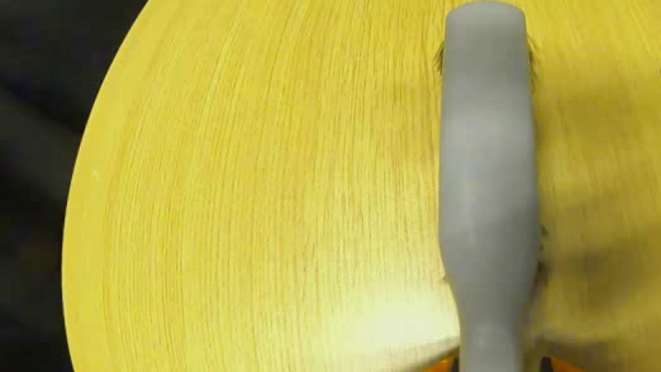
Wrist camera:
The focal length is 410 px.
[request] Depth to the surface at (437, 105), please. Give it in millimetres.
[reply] around 193 millimetres
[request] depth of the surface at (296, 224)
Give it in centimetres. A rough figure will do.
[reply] around 20 centimetres
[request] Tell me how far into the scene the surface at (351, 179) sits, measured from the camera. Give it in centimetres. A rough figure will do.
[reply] around 19 centimetres
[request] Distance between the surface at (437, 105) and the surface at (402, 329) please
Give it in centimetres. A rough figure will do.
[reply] around 12 centimetres
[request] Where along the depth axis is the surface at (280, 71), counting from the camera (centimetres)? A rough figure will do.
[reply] around 24 centimetres
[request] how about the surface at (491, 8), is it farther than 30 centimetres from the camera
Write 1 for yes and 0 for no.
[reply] 0
